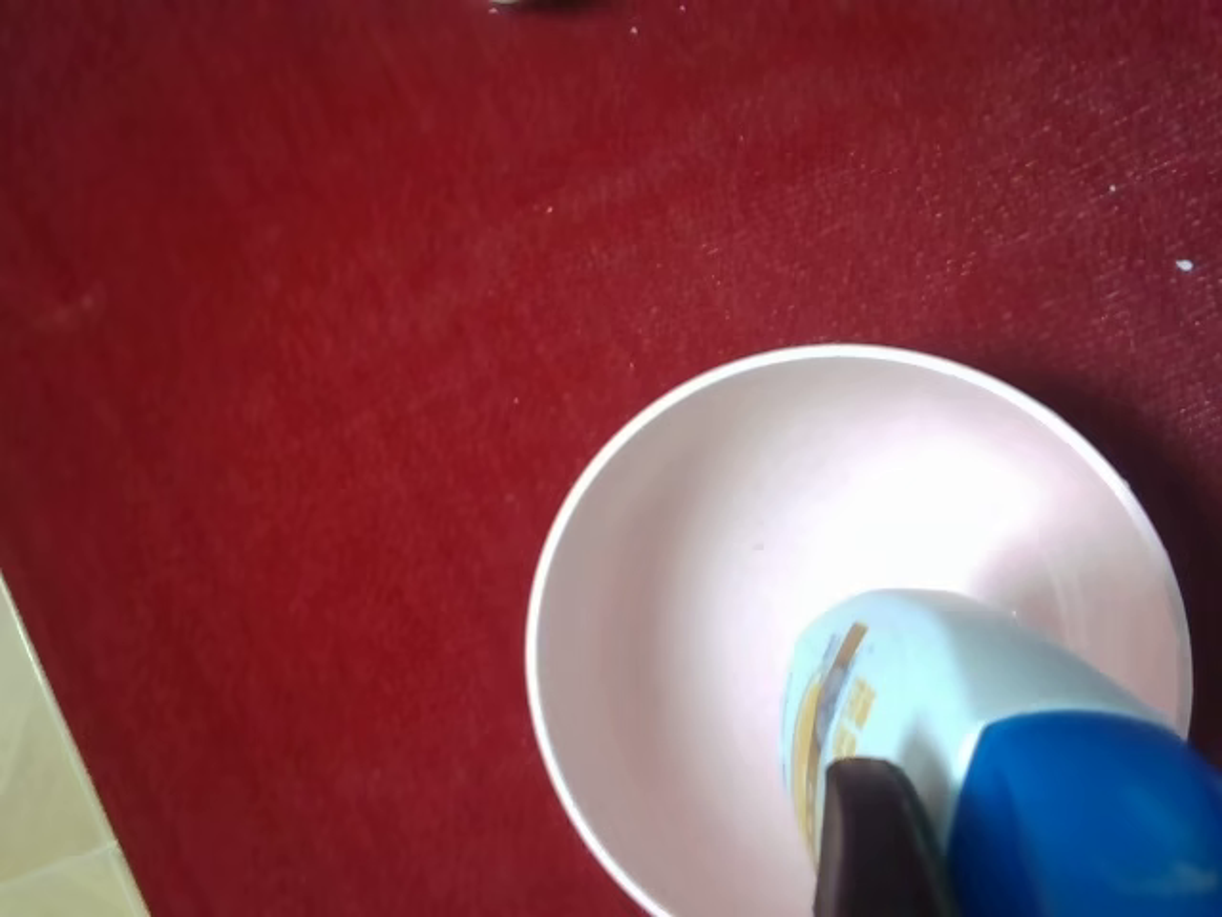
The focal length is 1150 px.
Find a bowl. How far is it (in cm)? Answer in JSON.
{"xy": [804, 478], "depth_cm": 30.4}
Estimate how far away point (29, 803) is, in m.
0.391
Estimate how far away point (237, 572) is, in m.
0.362
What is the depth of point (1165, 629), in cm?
24.1
